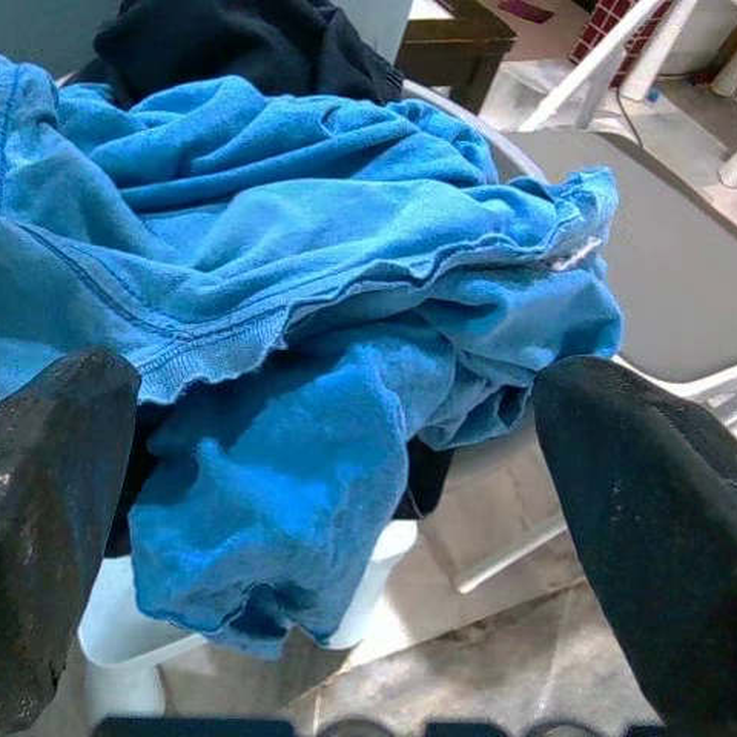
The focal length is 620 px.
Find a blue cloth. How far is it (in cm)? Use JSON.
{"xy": [321, 280], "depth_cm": 16.3}
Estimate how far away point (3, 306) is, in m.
0.169
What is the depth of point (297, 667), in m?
0.737
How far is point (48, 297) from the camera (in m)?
0.167
